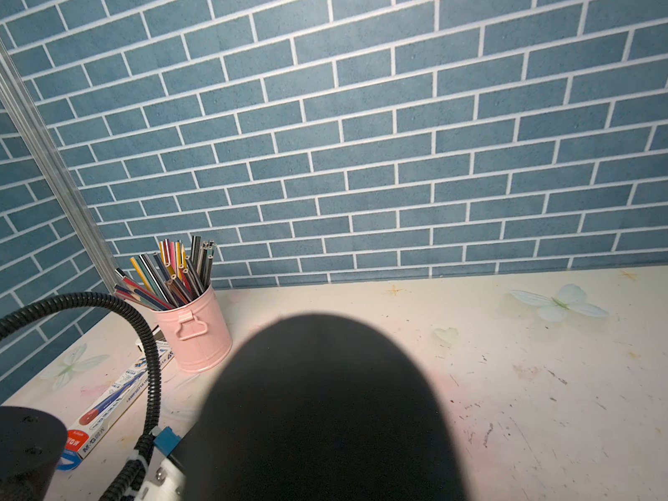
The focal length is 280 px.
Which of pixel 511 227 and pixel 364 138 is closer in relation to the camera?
pixel 364 138

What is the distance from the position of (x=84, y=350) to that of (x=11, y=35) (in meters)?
0.57

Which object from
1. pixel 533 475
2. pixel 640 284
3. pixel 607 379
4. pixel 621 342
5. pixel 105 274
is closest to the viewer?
pixel 533 475

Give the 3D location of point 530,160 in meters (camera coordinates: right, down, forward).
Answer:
(0.330, -0.141, 0.511)

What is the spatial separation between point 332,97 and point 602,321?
52.2 cm

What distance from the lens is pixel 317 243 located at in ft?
2.02

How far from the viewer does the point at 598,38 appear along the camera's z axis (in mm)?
438

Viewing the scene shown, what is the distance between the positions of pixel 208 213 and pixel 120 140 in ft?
0.72

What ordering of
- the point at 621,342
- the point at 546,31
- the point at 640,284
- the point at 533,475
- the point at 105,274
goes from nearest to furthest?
the point at 533,475, the point at 621,342, the point at 546,31, the point at 640,284, the point at 105,274

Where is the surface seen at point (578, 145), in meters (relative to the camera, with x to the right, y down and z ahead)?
(0.391, -0.158, 0.495)

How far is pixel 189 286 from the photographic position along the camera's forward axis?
39.0cm

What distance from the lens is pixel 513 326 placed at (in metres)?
0.45

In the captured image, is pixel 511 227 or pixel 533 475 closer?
pixel 533 475

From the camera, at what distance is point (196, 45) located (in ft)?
1.57

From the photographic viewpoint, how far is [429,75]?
471 millimetres

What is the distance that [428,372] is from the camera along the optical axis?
1.277ft

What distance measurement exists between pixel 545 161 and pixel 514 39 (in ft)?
0.61

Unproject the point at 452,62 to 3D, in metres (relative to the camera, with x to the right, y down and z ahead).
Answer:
(0.181, -0.270, 0.462)

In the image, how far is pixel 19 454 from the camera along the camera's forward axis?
0.12 meters

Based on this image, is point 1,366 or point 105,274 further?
point 105,274

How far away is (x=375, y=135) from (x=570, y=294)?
1.332ft

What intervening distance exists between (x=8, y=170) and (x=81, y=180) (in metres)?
0.12

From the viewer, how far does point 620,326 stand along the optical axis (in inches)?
16.77
